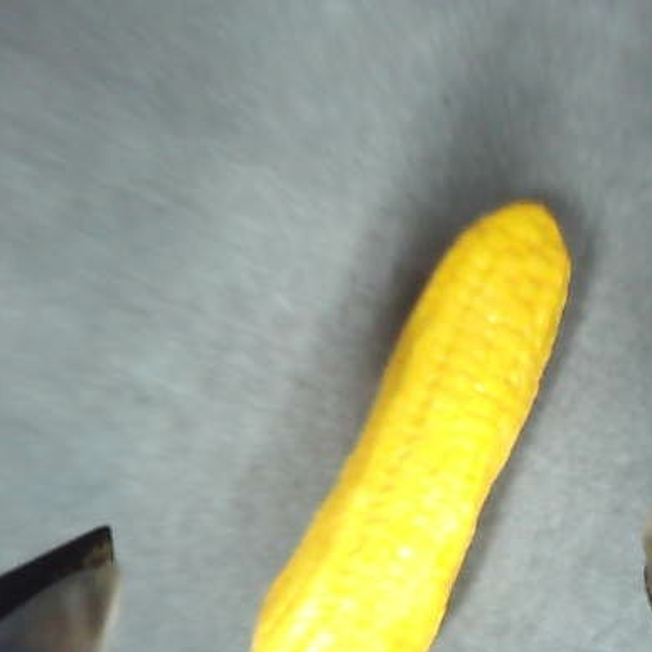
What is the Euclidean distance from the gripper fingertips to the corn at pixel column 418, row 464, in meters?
I estimate 0.04 meters.
